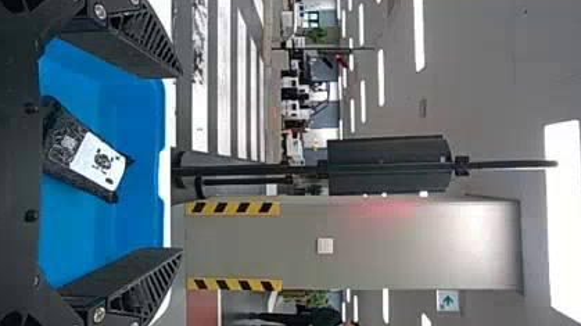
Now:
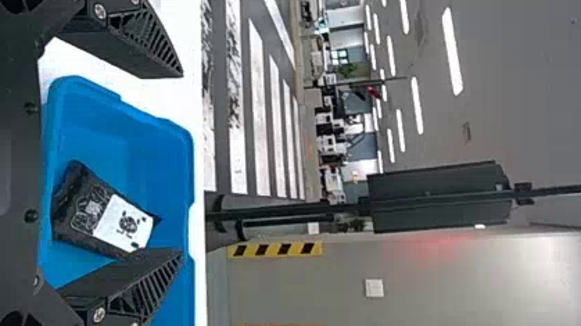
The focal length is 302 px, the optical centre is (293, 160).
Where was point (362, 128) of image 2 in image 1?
[326, 96]
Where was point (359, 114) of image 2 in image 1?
[325, 82]
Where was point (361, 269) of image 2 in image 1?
[314, 229]
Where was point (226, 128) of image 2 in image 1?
[189, 83]
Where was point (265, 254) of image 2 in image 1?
[223, 212]
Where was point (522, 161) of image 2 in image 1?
[466, 138]
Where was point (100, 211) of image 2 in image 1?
[75, 146]
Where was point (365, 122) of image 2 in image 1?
[330, 91]
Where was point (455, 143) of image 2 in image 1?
[411, 118]
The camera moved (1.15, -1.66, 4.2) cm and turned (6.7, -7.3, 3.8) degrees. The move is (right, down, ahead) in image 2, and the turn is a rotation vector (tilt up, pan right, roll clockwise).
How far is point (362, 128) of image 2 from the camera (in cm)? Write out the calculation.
In image 1: (326, 96)
Lens distortion: small
With the camera's turn undone = (326, 96) rotated by (-6.7, 7.3, -3.8) degrees = (362, 128)
Disparity in x = 362 - 362 = 0 px, too small to triangulate
Depth by eye ≈ 925.1 cm
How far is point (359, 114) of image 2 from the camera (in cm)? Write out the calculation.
In image 1: (325, 82)
Lens distortion: small
With the camera's turn undone = (325, 82) rotated by (-6.7, 7.3, -3.8) degrees = (359, 114)
Disparity in x = 359 - 359 = 0 px, too small to triangulate
Depth by eye ≈ 902.7 cm
